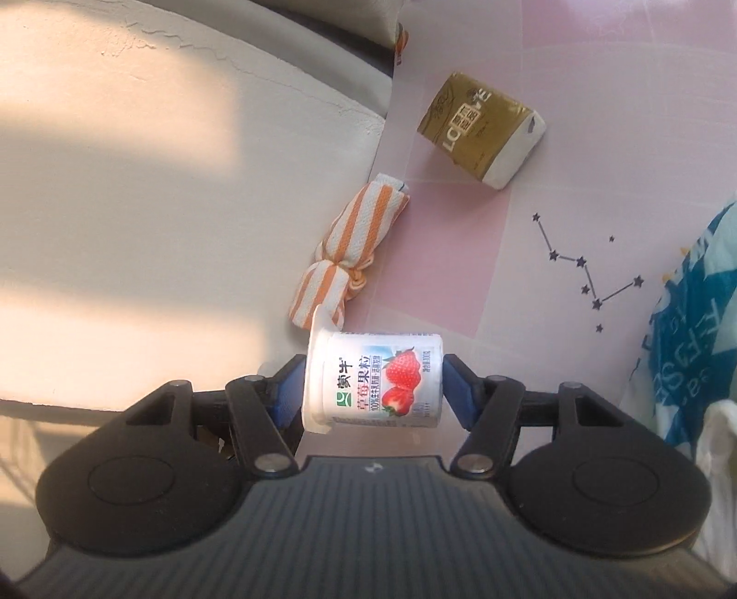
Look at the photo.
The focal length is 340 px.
The range from the camera to the point at [155, 238] is 18.9 cm.
Measured from the camera, the farther of the point at [260, 383] and the point at [441, 429] is the point at [441, 429].
The camera's distance to the point at [188, 339] comes out to 22.0 cm.
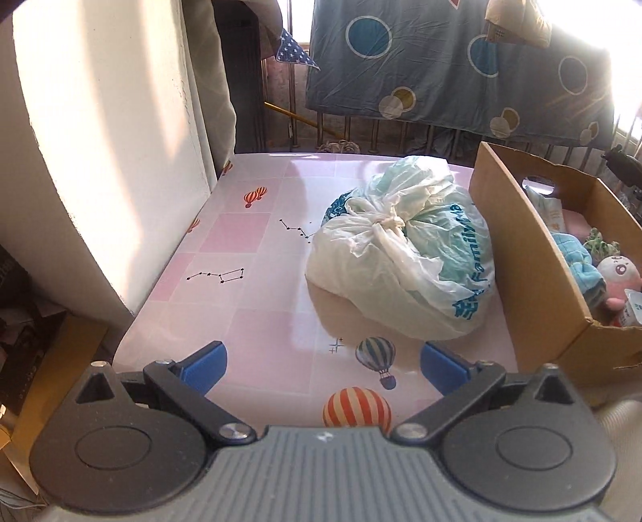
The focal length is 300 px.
The range from the camera to the point at [74, 265] is 28.5 cm.
Measured from the camera, the farther of the point at [146, 247] and the point at [284, 82] is the point at [284, 82].
The camera's distance to the point at [490, 185] comes out to 39.3 cm.
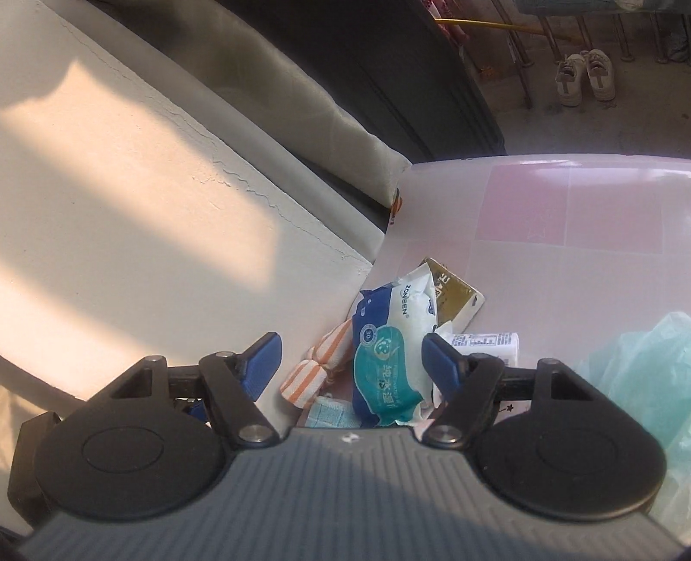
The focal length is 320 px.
The range from the camera to the point at [251, 341] is 32.4 cm.
Measured from the camera, the farther of the point at [499, 387] and the point at [277, 518] is the point at [499, 387].
The camera's distance to the point at [542, 21] comes out to 76.9 cm.
